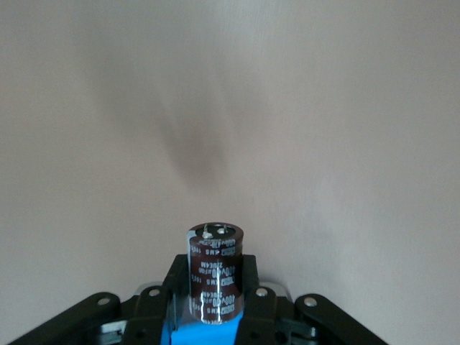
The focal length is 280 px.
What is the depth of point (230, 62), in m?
0.224
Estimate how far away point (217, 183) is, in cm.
25.0
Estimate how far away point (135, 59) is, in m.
0.230
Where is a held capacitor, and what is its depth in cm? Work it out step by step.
Pixel: (213, 269)
Edge pixels: (215, 223), (215, 323)
Apparent size = 323 - 223 = 100 px
Actual size ≈ 5.2 cm
Distance = focal length × actual size / apparent size = 280 × 5.2 / 100 = 14.6 cm
